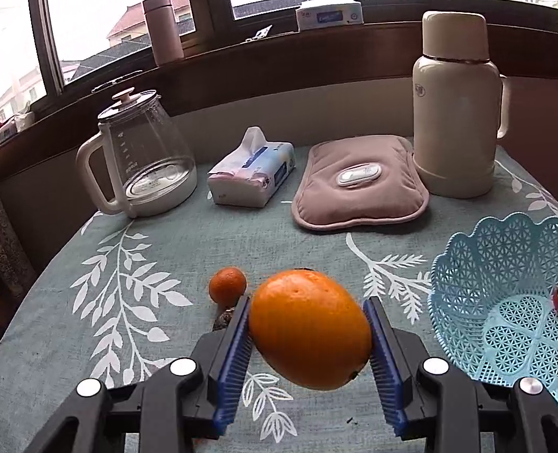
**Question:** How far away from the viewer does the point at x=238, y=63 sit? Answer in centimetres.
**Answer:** roughly 58cm

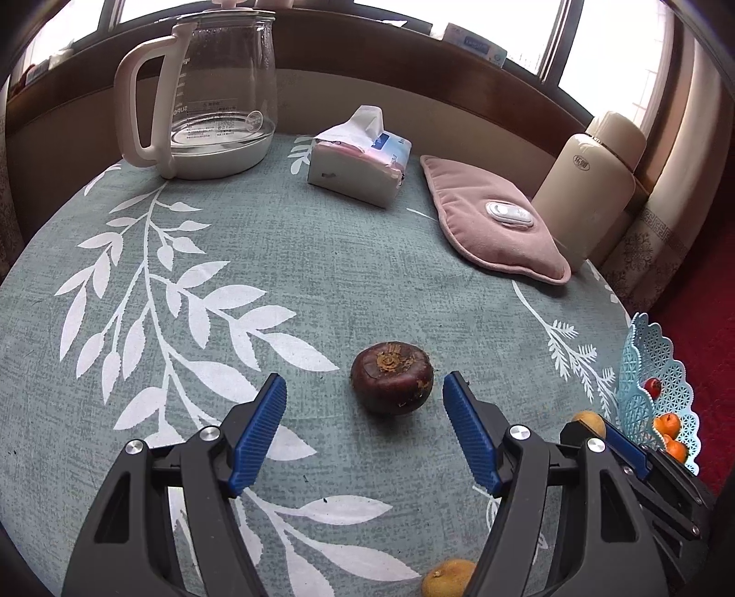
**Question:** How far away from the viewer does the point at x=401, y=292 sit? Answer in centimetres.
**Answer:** roughly 20cm

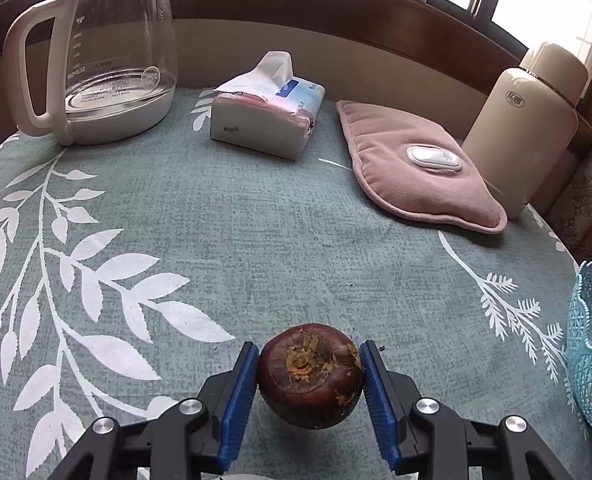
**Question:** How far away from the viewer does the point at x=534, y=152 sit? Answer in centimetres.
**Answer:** roughly 27cm

